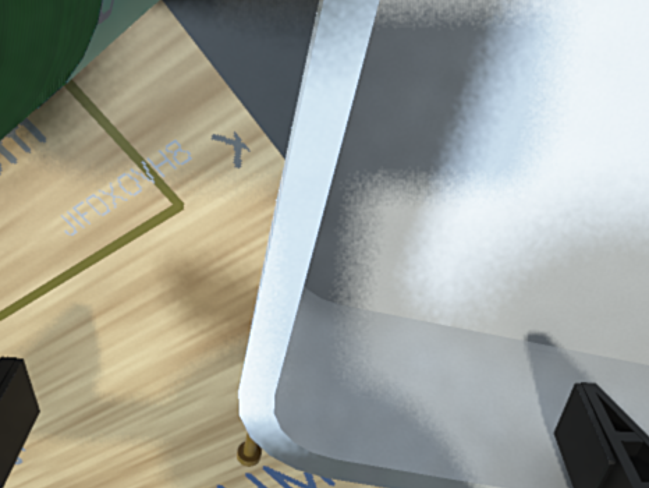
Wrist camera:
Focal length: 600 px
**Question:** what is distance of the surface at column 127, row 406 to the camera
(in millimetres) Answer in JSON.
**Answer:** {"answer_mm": 183}

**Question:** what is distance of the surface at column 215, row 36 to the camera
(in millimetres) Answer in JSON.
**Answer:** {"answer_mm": 119}

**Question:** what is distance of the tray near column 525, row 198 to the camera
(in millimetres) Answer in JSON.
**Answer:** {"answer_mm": 134}

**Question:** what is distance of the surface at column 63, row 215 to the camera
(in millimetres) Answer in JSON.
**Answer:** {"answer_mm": 145}

